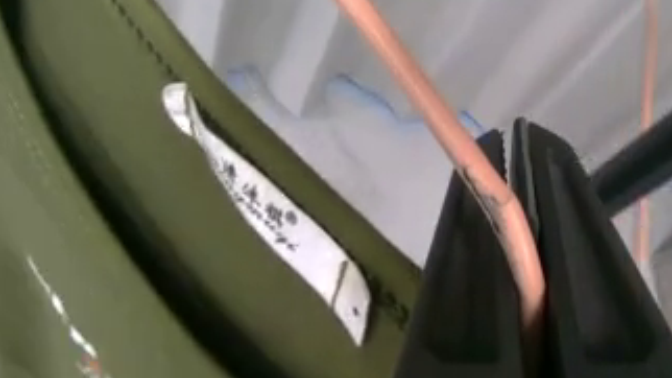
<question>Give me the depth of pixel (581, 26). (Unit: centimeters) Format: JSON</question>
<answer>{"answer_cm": 103}</answer>
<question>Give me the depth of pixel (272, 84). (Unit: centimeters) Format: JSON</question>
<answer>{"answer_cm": 125}</answer>
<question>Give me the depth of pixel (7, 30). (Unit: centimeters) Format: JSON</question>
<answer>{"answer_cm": 19}</answer>
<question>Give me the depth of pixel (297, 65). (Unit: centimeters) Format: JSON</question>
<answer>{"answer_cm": 116}</answer>
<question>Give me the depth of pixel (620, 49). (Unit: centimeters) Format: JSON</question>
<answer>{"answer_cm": 105}</answer>
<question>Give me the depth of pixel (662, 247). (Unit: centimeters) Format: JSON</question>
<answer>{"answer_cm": 142}</answer>
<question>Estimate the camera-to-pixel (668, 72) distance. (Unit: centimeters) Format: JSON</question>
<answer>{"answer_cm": 108}</answer>
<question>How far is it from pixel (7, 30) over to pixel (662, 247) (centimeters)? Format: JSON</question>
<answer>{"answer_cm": 149}</answer>
